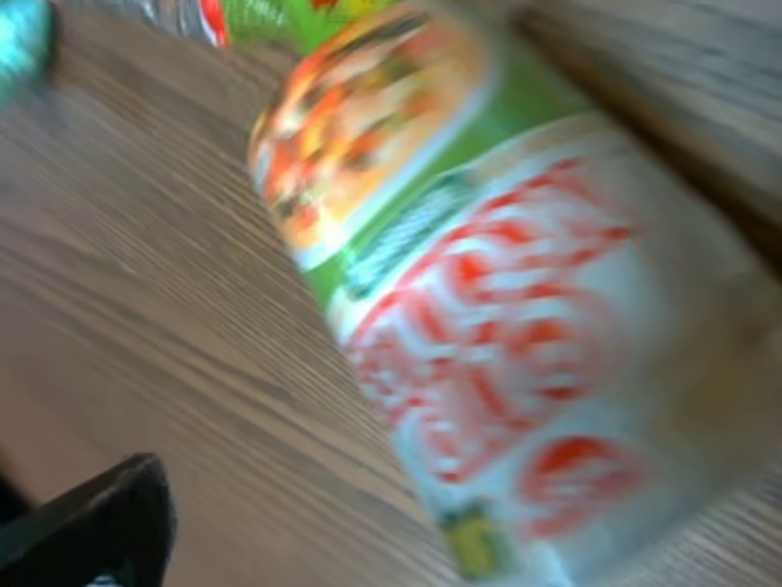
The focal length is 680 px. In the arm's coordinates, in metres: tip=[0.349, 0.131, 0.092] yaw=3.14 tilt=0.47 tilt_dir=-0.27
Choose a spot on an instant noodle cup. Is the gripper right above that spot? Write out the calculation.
Instant noodle cup: pixel (556, 307)
Spot straight below the gripper: (539, 424)
Offset right in the picture ≈ -0.001 m
Offset up in the picture ≈ 0.018 m
Picture right, in the arm's axes = (cos(yaw), sin(yaw)) = (cos(3.14), sin(3.14)) = (-1.000, 0.002)
Picture up, in the arm's axes = (-sin(yaw), cos(yaw)) = (-0.002, -1.000)
Move = offset right · picture right + offset up · picture up = -0.001 · (-1.000, 0.002) + 0.018 · (-0.002, -1.000) = (0.001, -0.018) m
Goal = tip + move = (0.349, 0.131) + (0.001, -0.018) = (0.350, 0.113) m
Length of the move = √(0.001² + (-0.018)²) = 0.018 m
Lined up (within 0.02 m)? 0.018 < 0.02, so yes
